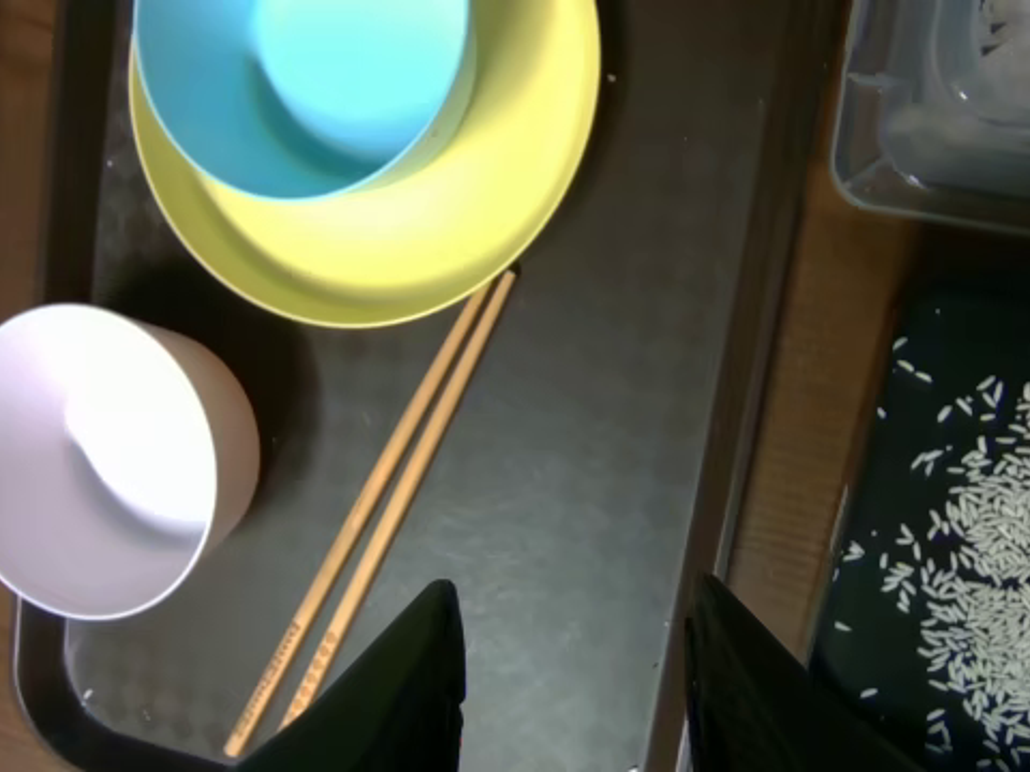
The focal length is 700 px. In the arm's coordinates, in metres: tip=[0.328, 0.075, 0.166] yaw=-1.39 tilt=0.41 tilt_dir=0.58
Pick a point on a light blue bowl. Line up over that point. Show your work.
Light blue bowl: at (305, 88)
Where the gripper would land: (638, 452)
Error right in the image ≈ -0.133 m
Error up in the image ≈ 0.142 m
Image right, in the arm's axes = (cos(yaw), sin(yaw)) = (cos(-1.39), sin(-1.39)) = (0.180, -0.984)
Image up, in the arm's axes = (-sin(yaw), cos(yaw)) = (0.984, 0.180)
Move = error right × image right + error up × image up = -0.133 × (0.180, -0.984) + 0.142 × (0.984, 0.180) = (0.116, 0.156) m
Target = tip + move = (0.328, 0.075) + (0.116, 0.156) = (0.444, 0.231) m
Length of the move = √(0.116² + 0.156²) = 0.194 m
Already lined up (within 0.02 m)? 0.194 ≥ 0.02, so no
